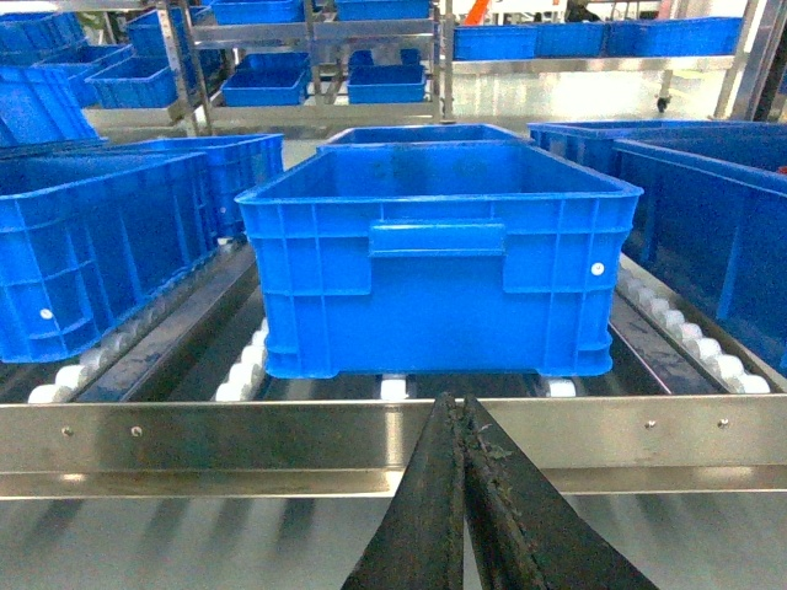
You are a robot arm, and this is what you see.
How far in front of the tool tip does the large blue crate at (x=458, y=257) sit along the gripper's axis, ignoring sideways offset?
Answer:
Around 11.0 in forward.
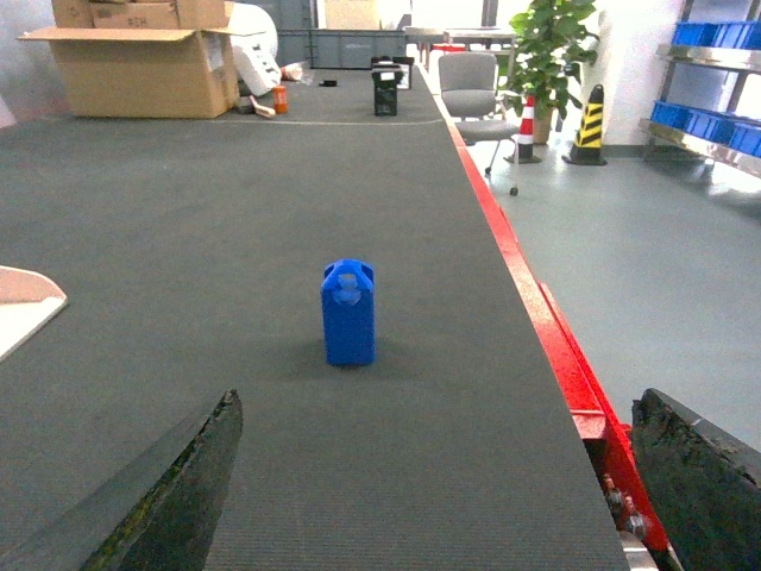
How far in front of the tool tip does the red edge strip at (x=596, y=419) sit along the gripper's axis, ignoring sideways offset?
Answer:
Around 8.5 in forward.
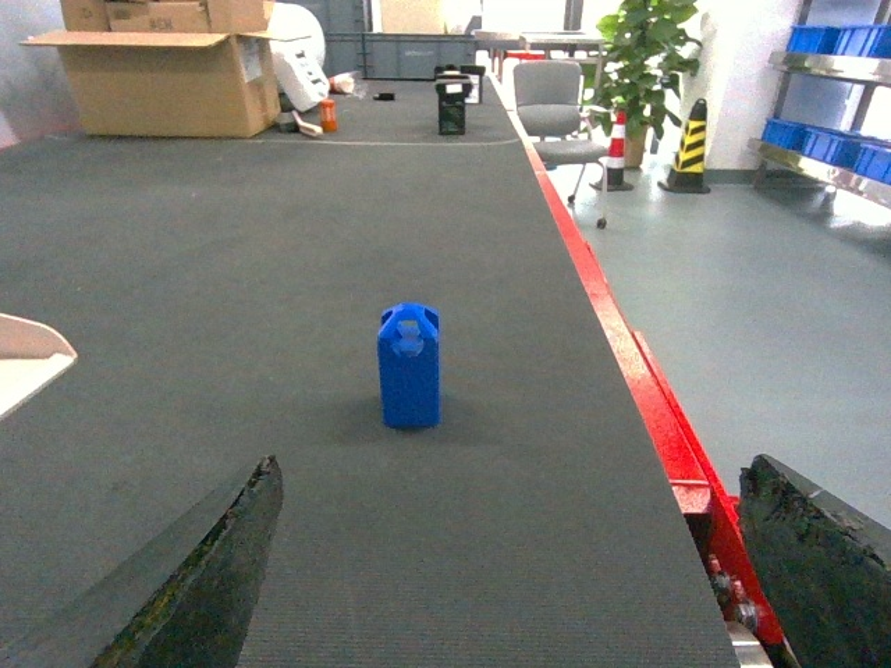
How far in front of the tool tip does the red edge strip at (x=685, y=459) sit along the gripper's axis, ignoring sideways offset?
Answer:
Around 9.9 in forward.
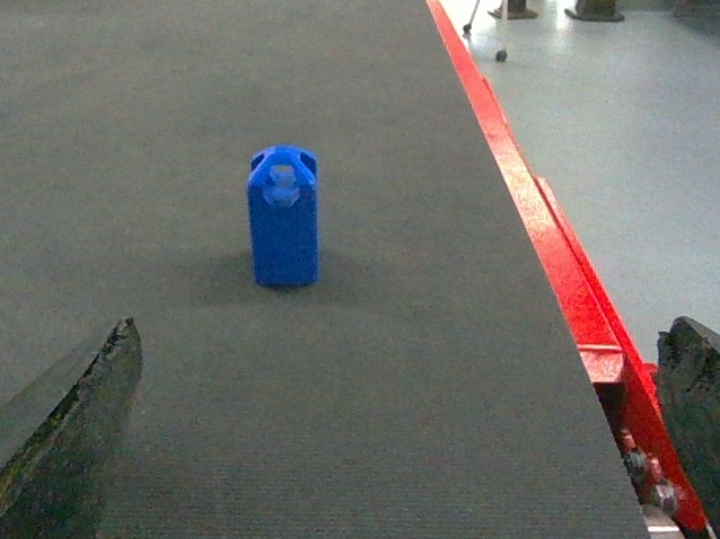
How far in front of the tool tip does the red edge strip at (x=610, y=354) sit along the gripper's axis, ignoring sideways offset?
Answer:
Around 8.6 in forward.
